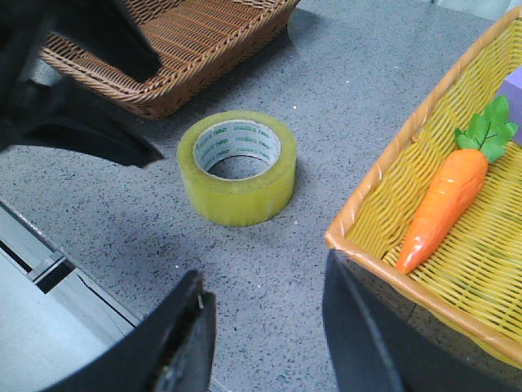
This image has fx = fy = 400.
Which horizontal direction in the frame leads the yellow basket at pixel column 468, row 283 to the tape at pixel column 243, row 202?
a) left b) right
a
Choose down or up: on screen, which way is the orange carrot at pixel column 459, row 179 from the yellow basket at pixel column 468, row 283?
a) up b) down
a
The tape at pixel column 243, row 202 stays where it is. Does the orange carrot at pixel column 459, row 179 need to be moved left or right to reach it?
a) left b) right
a
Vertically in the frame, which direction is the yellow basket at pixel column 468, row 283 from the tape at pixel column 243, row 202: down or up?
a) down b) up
a
